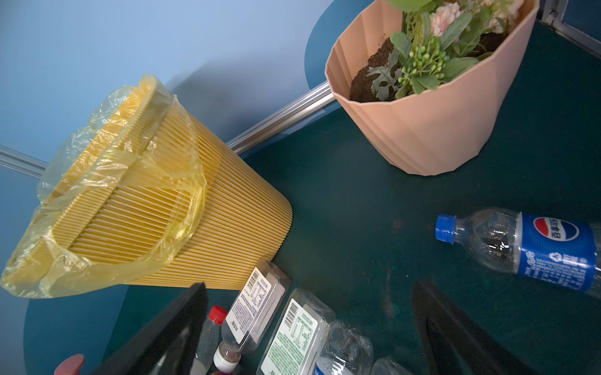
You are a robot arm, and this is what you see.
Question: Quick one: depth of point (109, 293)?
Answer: Estimated at 63.8cm.

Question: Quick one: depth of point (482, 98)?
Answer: Estimated at 19.0cm.

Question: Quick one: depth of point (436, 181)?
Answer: Estimated at 31.1cm.

